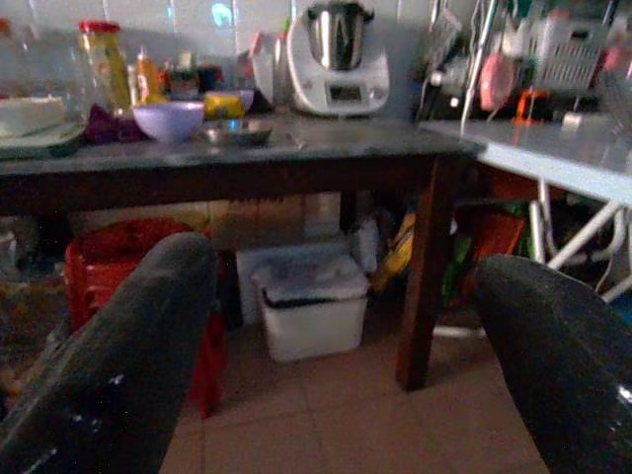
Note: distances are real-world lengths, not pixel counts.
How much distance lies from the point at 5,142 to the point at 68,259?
11.96 inches

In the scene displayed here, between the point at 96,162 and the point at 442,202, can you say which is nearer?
the point at 96,162

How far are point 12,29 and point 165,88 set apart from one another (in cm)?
40.3

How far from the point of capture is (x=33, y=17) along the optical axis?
1070mm

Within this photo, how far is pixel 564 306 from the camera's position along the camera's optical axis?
72 mm

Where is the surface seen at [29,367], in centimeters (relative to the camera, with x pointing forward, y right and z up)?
(110.3, -81.2, -37.2)

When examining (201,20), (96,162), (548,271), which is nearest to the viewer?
(548,271)

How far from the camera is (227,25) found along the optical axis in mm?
1195

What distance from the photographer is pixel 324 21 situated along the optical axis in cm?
104.3

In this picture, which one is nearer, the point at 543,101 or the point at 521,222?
the point at 543,101

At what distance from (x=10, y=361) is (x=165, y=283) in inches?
53.06

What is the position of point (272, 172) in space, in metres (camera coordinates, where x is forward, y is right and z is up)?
(0.715, -0.086, 0.111)

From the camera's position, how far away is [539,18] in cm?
113.4

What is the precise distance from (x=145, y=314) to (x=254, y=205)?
1149 millimetres

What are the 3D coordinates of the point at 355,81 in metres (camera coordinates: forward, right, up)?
(1.089, 0.097, 0.417)

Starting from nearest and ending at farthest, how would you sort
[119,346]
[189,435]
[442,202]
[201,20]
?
[119,346] → [442,202] → [189,435] → [201,20]

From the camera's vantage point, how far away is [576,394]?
0.065 metres

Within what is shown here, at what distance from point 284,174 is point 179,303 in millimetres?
659

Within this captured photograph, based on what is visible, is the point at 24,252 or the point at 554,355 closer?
the point at 554,355

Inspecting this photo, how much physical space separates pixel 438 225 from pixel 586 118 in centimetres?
54.6

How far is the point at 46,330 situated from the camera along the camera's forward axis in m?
1.079

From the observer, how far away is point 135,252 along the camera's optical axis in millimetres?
892

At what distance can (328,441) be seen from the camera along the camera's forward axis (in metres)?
0.964
